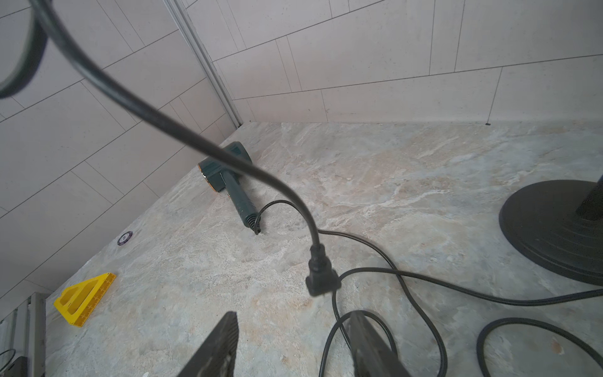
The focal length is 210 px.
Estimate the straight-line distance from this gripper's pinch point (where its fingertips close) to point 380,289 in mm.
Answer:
195

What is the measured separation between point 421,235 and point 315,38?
1.438 feet

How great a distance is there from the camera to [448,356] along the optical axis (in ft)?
0.636

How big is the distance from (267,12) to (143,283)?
612 millimetres

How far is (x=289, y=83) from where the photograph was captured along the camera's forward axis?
58.9cm

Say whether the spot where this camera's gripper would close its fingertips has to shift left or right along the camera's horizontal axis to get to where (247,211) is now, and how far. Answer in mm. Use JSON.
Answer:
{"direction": "left", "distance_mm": 84}

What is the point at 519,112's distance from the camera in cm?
34.8

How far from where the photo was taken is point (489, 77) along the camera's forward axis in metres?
0.345

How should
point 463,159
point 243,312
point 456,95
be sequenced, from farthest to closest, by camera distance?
point 456,95 → point 463,159 → point 243,312

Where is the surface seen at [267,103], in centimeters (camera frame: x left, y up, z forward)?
(8.2, 29.3, 69.2)

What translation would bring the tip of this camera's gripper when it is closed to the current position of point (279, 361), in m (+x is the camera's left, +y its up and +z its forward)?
(0.015, -0.121, 0.147)

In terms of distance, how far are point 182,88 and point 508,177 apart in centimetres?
82.5

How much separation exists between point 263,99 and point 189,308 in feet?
1.926

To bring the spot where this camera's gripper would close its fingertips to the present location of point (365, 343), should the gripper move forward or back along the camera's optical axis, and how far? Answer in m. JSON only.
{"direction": "back", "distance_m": 0.021}

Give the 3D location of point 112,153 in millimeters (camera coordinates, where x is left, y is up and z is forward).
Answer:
(510, 123, 599)

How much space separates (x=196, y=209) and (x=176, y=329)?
0.877ft

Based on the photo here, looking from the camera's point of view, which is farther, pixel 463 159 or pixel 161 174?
pixel 161 174

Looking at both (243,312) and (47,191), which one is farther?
(47,191)

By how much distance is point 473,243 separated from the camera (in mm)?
247

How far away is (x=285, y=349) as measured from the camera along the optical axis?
0.247 meters

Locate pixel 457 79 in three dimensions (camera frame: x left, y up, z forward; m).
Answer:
(-0.289, 0.197, 0.369)

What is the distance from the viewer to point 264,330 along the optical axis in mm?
270

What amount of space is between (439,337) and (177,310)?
359 millimetres

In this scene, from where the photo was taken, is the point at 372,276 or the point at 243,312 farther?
the point at 243,312

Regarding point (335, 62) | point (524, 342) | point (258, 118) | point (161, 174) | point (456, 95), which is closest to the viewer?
point (524, 342)

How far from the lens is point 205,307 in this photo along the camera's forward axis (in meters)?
0.327

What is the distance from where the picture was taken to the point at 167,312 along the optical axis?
0.349m
